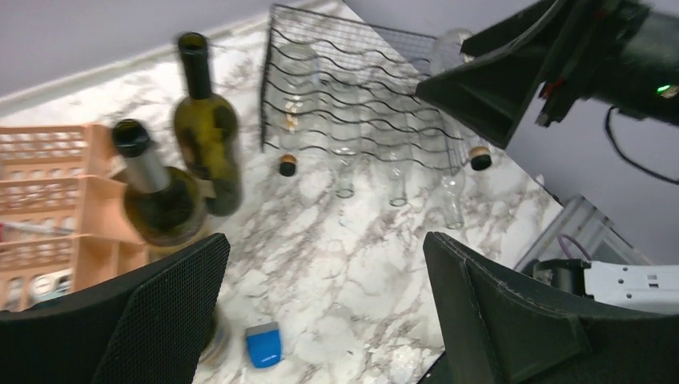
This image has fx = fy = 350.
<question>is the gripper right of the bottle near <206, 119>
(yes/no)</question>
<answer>Yes.</answer>
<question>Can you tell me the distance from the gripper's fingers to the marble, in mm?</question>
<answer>397 millimeters.</answer>
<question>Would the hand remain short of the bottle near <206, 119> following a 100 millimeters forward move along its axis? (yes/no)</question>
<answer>Yes.</answer>
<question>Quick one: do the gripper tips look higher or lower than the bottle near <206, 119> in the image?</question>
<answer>Lower.</answer>
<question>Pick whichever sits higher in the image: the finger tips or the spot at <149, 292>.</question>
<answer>The finger tips.</answer>
